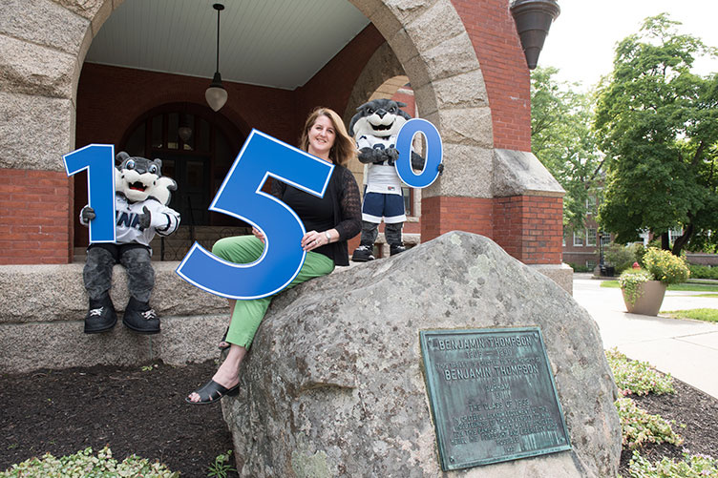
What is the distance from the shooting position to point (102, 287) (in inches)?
161

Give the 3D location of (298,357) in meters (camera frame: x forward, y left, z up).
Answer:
(2.10, 0.27, -0.52)

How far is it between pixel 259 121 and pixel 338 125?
9982 mm

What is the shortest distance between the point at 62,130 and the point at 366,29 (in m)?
6.69

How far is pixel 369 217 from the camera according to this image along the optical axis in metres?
5.66

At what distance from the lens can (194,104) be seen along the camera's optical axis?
13.0 m

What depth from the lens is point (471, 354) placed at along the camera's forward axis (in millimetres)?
2266

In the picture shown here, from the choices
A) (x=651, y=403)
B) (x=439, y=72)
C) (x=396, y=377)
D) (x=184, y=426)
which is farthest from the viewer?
(x=439, y=72)

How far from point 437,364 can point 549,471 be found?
2.32ft

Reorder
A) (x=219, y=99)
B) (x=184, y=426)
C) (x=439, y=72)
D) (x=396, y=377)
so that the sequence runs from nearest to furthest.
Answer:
(x=396, y=377)
(x=184, y=426)
(x=439, y=72)
(x=219, y=99)

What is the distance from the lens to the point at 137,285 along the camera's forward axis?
4.16 meters

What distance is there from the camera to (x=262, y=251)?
3033 mm

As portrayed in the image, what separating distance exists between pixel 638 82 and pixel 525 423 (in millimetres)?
26366

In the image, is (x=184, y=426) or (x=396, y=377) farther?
(x=184, y=426)

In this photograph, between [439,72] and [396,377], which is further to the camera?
[439,72]

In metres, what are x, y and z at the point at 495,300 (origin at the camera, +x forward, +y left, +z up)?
(2.43, -0.69, -0.31)

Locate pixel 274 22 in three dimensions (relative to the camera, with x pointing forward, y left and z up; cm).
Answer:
(919, 162, 415)

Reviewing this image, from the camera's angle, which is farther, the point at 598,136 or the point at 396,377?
the point at 598,136

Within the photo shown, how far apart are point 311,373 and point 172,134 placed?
1285 cm

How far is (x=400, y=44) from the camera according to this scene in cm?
634

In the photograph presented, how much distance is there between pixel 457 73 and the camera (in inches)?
252

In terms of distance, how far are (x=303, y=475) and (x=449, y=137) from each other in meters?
5.09

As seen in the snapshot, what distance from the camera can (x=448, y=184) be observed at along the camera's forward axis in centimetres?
630
